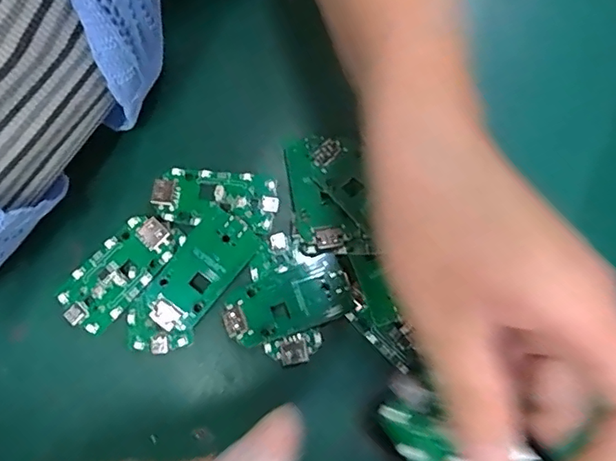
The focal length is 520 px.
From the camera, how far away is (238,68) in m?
0.308

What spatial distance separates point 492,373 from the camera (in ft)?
0.493

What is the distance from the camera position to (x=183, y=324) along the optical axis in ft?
0.833

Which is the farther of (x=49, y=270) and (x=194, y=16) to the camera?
(x=194, y=16)

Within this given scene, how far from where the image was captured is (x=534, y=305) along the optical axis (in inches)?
5.67

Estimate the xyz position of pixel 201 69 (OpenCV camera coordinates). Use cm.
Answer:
(-6.5, -9.8, 31.3)

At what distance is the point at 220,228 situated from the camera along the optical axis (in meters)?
0.260

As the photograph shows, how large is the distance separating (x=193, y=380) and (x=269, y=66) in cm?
17.8

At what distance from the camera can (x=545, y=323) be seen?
0.147 m

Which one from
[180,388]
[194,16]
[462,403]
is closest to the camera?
[462,403]

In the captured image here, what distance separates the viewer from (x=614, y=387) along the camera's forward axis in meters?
0.150

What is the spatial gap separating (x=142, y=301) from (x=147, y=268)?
0.016 metres

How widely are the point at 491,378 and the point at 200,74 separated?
242mm

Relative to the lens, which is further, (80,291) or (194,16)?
(194,16)

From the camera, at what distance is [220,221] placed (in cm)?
26.1

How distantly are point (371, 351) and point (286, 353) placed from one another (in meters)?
0.042

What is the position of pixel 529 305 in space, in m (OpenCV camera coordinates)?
(0.062, 0.021, 0.145)

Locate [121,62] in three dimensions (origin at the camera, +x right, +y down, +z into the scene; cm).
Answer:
(-7.6, -6.8, 21.0)

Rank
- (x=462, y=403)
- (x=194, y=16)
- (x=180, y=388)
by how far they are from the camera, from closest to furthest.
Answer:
(x=462, y=403) → (x=180, y=388) → (x=194, y=16)

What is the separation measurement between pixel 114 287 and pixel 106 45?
11.7 centimetres

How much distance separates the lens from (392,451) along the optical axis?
0.579 feet

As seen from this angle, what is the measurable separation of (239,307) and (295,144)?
9.1 centimetres

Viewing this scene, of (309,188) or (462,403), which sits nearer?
(462,403)
